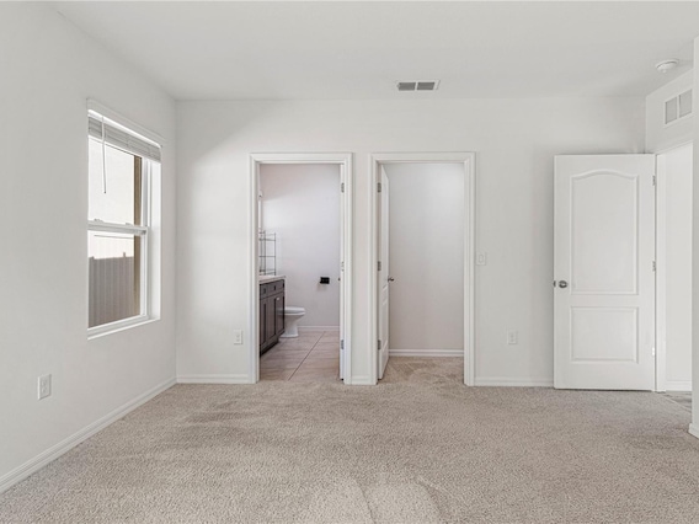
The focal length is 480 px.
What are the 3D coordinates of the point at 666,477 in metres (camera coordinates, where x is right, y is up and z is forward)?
(1.58, -1.08, 2.38)

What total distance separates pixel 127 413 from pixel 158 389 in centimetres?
53

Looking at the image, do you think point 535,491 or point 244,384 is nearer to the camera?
point 535,491

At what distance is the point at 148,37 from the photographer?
3.08m

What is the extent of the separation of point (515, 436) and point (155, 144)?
3412 millimetres

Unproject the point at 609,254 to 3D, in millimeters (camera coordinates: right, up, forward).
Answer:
(2154, 66, 3949)

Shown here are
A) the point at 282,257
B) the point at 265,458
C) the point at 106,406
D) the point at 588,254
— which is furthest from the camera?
the point at 282,257

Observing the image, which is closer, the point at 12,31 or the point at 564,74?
the point at 12,31

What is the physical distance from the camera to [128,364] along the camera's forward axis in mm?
3509

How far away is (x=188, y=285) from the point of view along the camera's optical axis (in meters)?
4.31

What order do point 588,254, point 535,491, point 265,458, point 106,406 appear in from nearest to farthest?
1. point 535,491
2. point 265,458
3. point 106,406
4. point 588,254

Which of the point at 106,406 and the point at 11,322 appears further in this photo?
the point at 106,406

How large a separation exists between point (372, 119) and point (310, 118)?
1.77 ft

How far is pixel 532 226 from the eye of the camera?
4128 mm

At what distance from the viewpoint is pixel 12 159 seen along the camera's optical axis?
2.41 m

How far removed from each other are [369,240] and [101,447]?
8.11 feet

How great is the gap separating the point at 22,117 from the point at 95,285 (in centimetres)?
115

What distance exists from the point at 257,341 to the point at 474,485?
250 centimetres

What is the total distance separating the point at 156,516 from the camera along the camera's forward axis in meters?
2.08

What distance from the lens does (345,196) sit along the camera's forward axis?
4.24m

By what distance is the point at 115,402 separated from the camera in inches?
131

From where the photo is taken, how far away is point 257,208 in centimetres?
434

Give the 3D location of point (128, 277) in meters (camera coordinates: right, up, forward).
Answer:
(-1.68, -0.12, 3.73)
